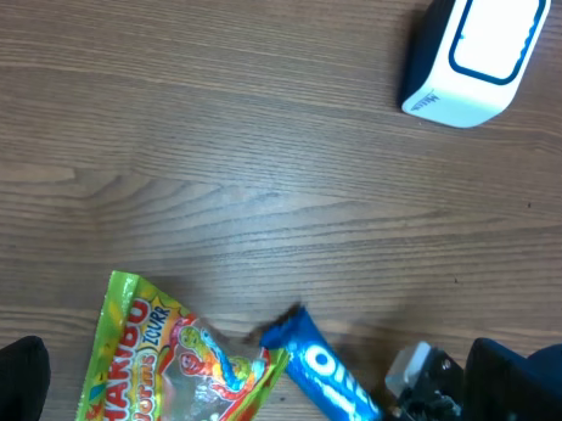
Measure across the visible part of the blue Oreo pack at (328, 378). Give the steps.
True size ≈ 4.0 cm
Edge pixels: (307, 394), (343, 368)
Size in the image = √((343 − 307)² + (394 − 368)²) = 44 px
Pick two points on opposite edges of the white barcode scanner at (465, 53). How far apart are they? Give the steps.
True size ≈ 10.3 cm
Edge pixels: (416, 39), (525, 70)
Size in the image = √((525 − 416)² + (70 − 39)²) = 113 px
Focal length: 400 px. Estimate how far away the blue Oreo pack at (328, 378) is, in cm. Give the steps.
Depth = focal length × true size ÷ size in the image = 400 × 4.0 ÷ 44 = 36.4 cm
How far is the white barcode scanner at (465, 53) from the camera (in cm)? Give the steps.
Depth = focal length × true size ÷ size in the image = 400 × 10.3 ÷ 113 = 36.5 cm
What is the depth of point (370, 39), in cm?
40.7
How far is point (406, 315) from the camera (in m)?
0.40
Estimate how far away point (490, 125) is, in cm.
43.1
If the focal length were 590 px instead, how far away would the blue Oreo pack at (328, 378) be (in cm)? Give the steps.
Depth = focal length × true size ÷ size in the image = 590 × 4.0 ÷ 44 = 53.6 cm
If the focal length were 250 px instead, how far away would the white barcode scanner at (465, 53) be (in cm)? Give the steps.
Depth = focal length × true size ÷ size in the image = 250 × 10.3 ÷ 113 = 22.8 cm
